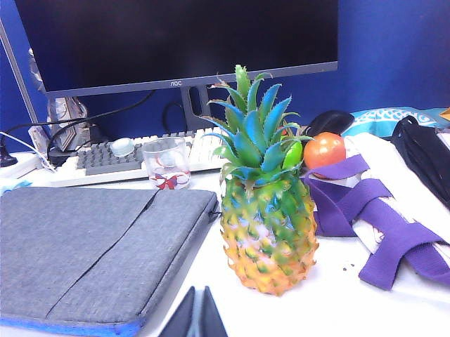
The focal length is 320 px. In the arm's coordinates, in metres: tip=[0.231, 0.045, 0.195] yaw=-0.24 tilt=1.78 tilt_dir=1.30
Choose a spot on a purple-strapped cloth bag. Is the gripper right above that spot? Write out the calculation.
Purple-strapped cloth bag: pixel (384, 225)
Where the gripper would land: below the image
Gap right in the image ≈ 0.152 m
Gap up in the image ≈ 0.225 m
Image right, in the arm's axes = (cos(yaw), sin(yaw)) = (cos(-0.24), sin(-0.24)) = (0.971, -0.238)
Image up, in the arm's axes = (-sin(yaw), cos(yaw)) = (0.238, 0.971)
Move = gap right × image right + gap up × image up = 0.152 × (0.971, -0.238) + 0.225 × (0.238, 0.971) = (0.201, 0.182) m
Goal = tip + move = (0.231, 0.045) + (0.201, 0.182) = (0.432, 0.227) m
Distance to move = √(0.201² + 0.182²) = 0.271 m
Lined up (within 0.02 m)? 0.271 ≥ 0.02, so no
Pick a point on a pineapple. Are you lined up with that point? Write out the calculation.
Pineapple: pixel (269, 232)
Where the gripper would land: below the image
Gap right in the image ≈ 0.030 m
Gap up in the image ≈ 0.180 m
Image right, in the arm's axes = (cos(yaw), sin(yaw)) = (cos(-0.24), sin(-0.24)) = (0.971, -0.238)
Image up, in the arm's axes = (-sin(yaw), cos(yaw)) = (0.238, 0.971)
Move = gap right × image right + gap up × image up = 0.030 × (0.971, -0.238) + 0.180 × (0.238, 0.971) = (0.072, 0.168) m
Goal = tip + move = (0.231, 0.045) + (0.072, 0.168) = (0.303, 0.213) m
Distance to move = √(0.072² + 0.168²) = 0.183 m
Lined up (within 0.02 m)? 0.183 ≥ 0.02, so no
